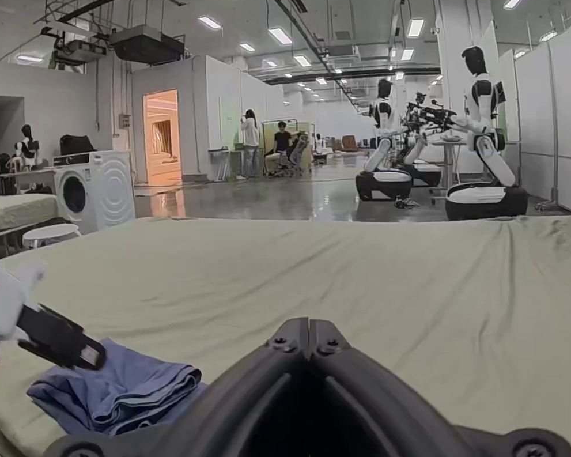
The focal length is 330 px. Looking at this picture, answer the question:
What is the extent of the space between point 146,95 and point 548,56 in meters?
8.558

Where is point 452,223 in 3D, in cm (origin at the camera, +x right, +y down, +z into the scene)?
(61.5, -0.7, 111.0)

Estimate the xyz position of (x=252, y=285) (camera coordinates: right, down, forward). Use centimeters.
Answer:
(-7.3, 12.5, 71.0)

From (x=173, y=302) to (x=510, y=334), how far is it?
0.606 metres

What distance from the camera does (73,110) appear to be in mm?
6586

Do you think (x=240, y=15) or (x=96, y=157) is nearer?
(x=96, y=157)

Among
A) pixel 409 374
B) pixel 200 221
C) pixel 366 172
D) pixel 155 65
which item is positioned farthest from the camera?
pixel 155 65

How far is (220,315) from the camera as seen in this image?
57.9 centimetres

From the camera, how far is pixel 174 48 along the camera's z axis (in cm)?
683.1

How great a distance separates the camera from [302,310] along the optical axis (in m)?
0.588

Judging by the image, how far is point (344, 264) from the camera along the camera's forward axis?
2.644ft

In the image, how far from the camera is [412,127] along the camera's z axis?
12.416ft

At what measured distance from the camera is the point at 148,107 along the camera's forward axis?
309.40 inches

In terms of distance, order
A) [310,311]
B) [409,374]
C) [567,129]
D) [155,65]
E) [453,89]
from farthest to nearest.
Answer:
[155,65]
[453,89]
[567,129]
[310,311]
[409,374]

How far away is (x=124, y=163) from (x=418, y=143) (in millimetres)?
4306

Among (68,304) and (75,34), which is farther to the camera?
(75,34)

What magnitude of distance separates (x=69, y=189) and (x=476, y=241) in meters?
3.271

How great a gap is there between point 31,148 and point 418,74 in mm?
8963

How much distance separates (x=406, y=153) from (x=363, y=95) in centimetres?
352.6

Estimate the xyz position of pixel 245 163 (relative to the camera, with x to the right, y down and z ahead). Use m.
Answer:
(-1.012, -1.624, 8.104)

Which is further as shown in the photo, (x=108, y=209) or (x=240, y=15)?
(x=240, y=15)

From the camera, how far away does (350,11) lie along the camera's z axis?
7.530 meters

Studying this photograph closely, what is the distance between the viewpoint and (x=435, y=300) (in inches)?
22.24
